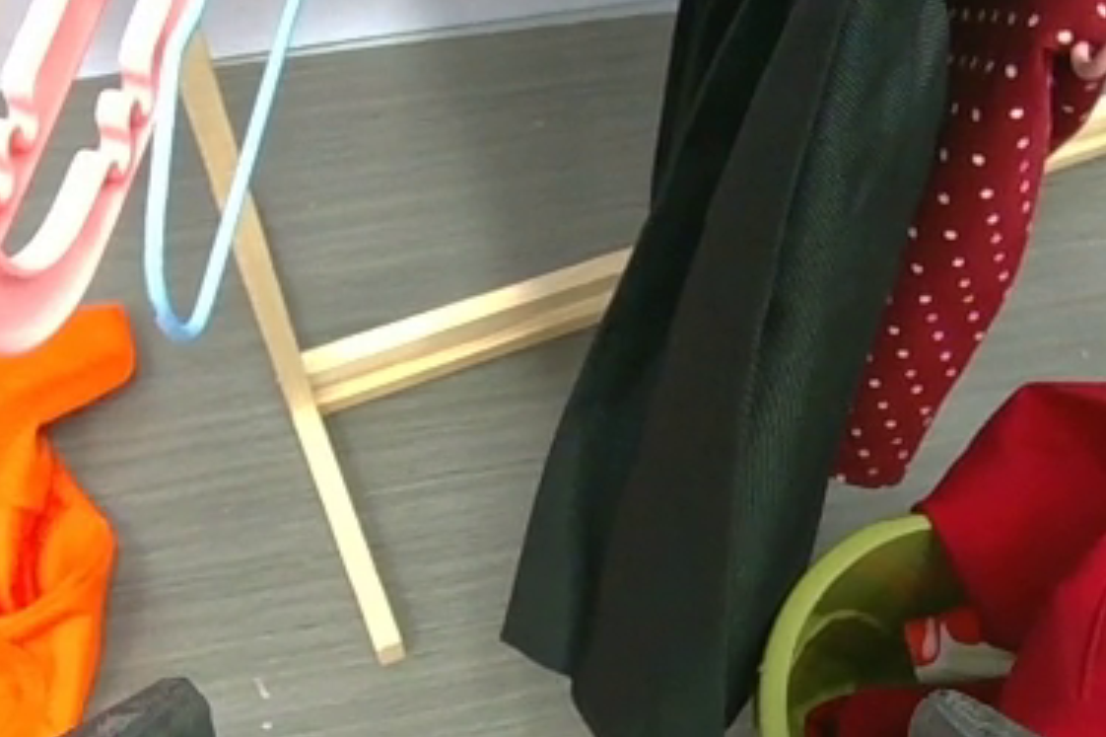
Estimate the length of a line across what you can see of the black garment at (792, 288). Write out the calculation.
Physical size ≈ 6.6 cm
Edges: (634, 249), (881, 311)
Size in the image = √((881 − 634)² + (311 − 249)²) = 255 px
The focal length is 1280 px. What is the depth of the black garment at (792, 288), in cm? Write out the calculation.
Distance = focal length × physical size ÷ size in the image = 1280 × 6.6 ÷ 255 = 33.1 cm
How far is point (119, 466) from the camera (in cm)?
61.7
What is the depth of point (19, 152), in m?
0.252
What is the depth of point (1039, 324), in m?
0.670
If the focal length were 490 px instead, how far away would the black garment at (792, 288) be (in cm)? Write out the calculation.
Distance = focal length × physical size ÷ size in the image = 490 × 6.6 ÷ 255 = 12.7 cm
